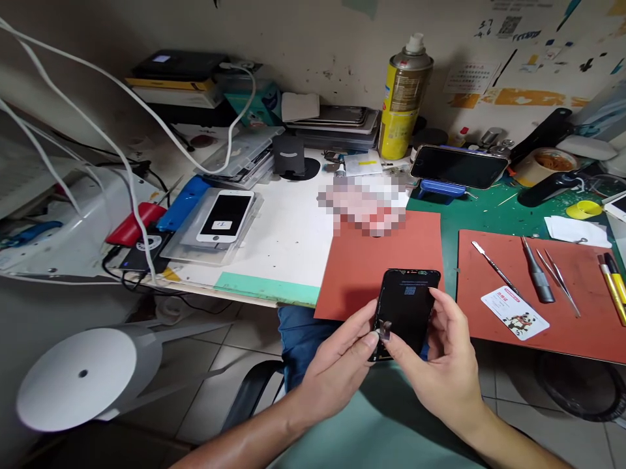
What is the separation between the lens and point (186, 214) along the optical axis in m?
0.42

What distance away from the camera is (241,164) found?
38.3 cm

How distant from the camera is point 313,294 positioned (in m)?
0.33

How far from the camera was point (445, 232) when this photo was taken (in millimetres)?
331

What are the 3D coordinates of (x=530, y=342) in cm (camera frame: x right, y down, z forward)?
(29.9, 19.9, 23.0)

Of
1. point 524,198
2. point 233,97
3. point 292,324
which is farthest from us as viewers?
point 292,324

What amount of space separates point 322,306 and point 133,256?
312 millimetres

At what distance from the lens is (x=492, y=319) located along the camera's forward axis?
0.826 feet

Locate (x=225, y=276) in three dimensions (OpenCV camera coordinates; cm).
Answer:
(-13.9, 9.2, 38.2)

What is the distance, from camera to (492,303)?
0.856 ft

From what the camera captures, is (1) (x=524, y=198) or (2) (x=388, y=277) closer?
(2) (x=388, y=277)

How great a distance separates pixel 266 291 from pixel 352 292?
0.14 m

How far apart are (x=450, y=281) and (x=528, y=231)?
0.650 feet

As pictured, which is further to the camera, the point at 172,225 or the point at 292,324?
the point at 292,324

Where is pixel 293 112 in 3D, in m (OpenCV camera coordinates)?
(-0.036, -0.330, 0.443)

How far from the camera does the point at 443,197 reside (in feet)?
1.15

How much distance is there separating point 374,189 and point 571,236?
14.23 inches

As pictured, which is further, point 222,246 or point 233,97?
point 233,97

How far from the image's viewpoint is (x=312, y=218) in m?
0.40

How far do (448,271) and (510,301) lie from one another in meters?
0.10

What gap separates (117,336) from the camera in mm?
731

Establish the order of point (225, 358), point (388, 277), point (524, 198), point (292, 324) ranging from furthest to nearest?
1. point (225, 358)
2. point (292, 324)
3. point (524, 198)
4. point (388, 277)

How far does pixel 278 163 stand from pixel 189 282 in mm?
317
